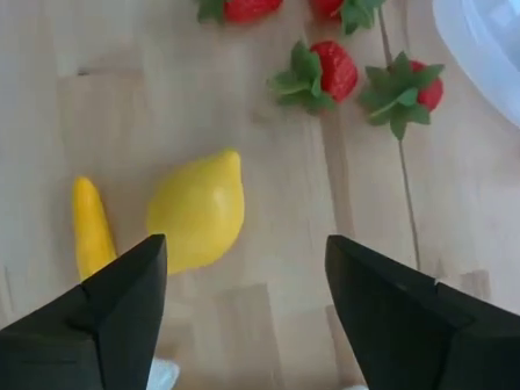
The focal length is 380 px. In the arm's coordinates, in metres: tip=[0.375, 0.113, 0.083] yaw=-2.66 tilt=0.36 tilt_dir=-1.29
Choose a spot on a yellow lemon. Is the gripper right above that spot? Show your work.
Yellow lemon: pixel (197, 222)
Where the gripper would land: (235, 228)
Gap right in the picture: about -0.017 m
Gap up in the picture: about 0.003 m
Picture right, in the arm's axes = (cos(yaw), sin(yaw)) = (cos(-2.66), sin(-2.66)) = (-0.886, -0.463)
Picture up, in the arm's axes = (-sin(yaw), cos(yaw)) = (0.463, -0.886)
Move = gap right * picture right + gap up * picture up = -0.017 * (-0.886, -0.463) + 0.003 * (0.463, -0.886) = (0.016, 0.005) m
Target = tip + move = (0.375, 0.113) + (0.016, 0.005) = (0.391, 0.118) m
Distance to move = sqrt(0.016^2 + 0.005^2) = 0.017 m
Lined up (within 0.02 m)? 0.017 < 0.02, so yes
